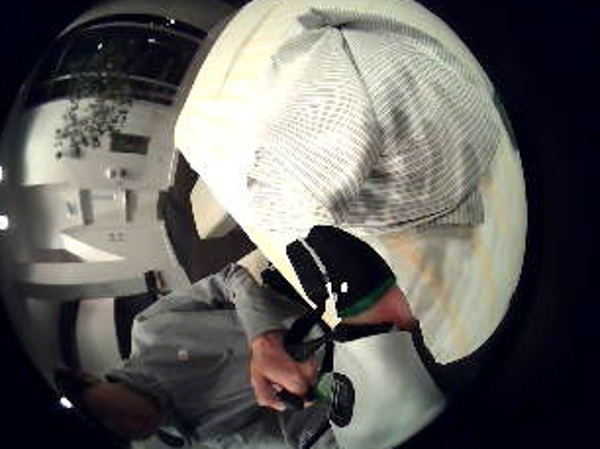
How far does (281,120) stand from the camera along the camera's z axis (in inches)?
6.06

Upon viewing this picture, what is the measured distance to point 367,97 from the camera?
0.318ft

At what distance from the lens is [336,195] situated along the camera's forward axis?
0.116m

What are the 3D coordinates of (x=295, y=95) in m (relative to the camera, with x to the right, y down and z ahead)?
(0.002, -0.144, 0.136)

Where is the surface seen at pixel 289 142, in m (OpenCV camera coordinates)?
(-0.009, -0.088, 0.148)

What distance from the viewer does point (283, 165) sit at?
0.155 metres

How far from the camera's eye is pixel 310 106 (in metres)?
0.127

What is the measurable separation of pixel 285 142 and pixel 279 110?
0.050 metres

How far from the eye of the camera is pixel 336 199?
11.6cm

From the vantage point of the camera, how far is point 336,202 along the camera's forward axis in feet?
0.376

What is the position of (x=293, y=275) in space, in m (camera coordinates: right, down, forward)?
(-0.008, 0.072, 0.211)

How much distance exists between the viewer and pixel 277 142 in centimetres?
16.0

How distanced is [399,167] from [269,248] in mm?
192

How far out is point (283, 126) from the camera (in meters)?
0.152
